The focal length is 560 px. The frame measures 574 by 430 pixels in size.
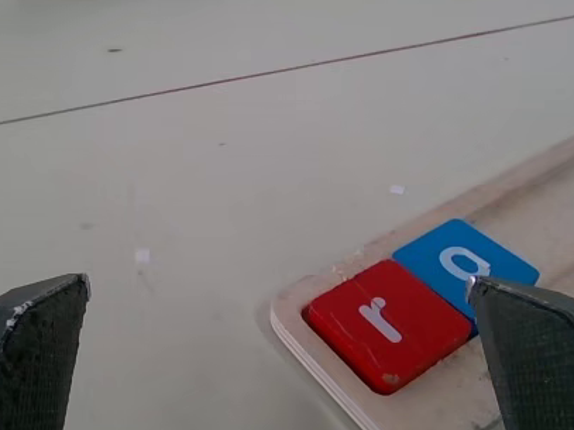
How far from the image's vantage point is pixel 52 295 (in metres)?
0.081

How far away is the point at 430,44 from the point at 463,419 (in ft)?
0.663

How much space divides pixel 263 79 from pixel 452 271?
122mm

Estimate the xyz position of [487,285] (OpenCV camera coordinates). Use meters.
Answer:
(0.034, 0.012, 0.098)

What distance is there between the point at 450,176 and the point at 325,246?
0.199 feet

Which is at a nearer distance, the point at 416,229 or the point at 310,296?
the point at 310,296

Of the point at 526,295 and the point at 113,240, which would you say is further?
the point at 113,240

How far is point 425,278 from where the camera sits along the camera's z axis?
0.156 meters

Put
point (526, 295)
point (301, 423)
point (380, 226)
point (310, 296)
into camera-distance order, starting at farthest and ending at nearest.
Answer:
point (380, 226)
point (310, 296)
point (301, 423)
point (526, 295)

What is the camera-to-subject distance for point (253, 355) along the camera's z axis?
5.37 inches

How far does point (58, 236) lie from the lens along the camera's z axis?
15.9cm

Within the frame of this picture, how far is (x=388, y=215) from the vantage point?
0.181 meters

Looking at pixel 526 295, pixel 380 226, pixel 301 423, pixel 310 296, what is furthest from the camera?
pixel 380 226

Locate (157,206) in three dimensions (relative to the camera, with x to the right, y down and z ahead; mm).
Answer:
(-41, -2, 172)

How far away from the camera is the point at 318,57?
0.845 ft

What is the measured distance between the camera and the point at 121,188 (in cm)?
17.7

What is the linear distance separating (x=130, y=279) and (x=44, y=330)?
73mm

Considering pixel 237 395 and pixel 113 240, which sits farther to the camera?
pixel 113 240

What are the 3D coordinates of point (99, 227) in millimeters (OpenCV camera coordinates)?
(-57, 4, 163)

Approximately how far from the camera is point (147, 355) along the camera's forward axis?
13.0 centimetres

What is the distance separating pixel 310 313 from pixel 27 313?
8.4 cm

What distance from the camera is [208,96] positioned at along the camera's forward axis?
226mm
